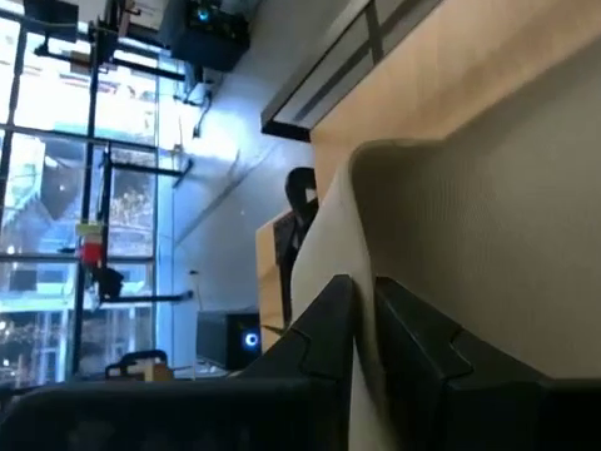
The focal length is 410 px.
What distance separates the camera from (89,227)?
3.805 metres

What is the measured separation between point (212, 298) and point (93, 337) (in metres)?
1.420

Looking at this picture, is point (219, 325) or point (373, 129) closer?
point (373, 129)

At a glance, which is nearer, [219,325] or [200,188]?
[219,325]

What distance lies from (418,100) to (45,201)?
447.7cm

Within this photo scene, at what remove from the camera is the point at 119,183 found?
426.2cm

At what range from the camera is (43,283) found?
12.456 feet

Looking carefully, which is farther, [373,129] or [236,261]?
[236,261]

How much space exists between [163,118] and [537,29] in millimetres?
4775

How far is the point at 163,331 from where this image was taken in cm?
408.9

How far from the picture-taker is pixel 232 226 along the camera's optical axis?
2985mm

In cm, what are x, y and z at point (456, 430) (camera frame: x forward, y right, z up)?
(5.7, 2.2, -2.9)

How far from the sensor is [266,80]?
8.779 ft

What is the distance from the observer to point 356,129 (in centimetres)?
20.0

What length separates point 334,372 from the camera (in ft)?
0.197

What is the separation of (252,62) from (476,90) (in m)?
2.981

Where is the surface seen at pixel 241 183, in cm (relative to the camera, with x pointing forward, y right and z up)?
(290.3, -40.8, 29.4)

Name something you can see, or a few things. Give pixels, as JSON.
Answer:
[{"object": "slide", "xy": [361, 238]}]
